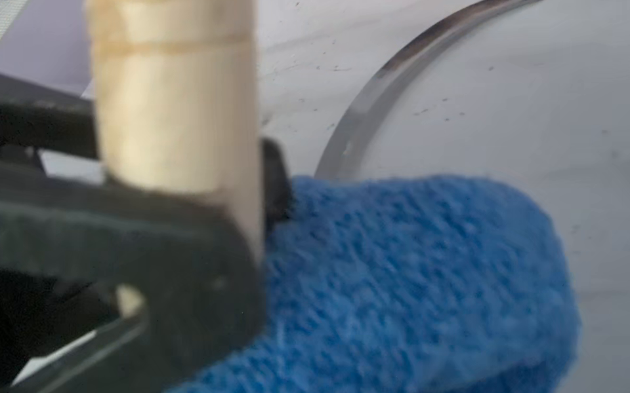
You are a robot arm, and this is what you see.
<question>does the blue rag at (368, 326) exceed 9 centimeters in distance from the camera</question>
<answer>no</answer>
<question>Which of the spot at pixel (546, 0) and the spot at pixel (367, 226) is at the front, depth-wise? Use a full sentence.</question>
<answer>Depth-wise, of the spot at pixel (546, 0) and the spot at pixel (367, 226), the nearer is the spot at pixel (367, 226).</answer>
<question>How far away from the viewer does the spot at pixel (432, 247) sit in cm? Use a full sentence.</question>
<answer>The spot at pixel (432, 247) is at a depth of 7.3 centimeters.</answer>
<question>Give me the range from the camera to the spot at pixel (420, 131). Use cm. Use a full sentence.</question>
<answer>The distance from the camera to the spot at pixel (420, 131) is 26.4 centimeters.</answer>
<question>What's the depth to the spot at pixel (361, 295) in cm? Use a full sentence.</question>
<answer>The z-distance from the camera to the spot at pixel (361, 295) is 6.8 centimeters.</answer>
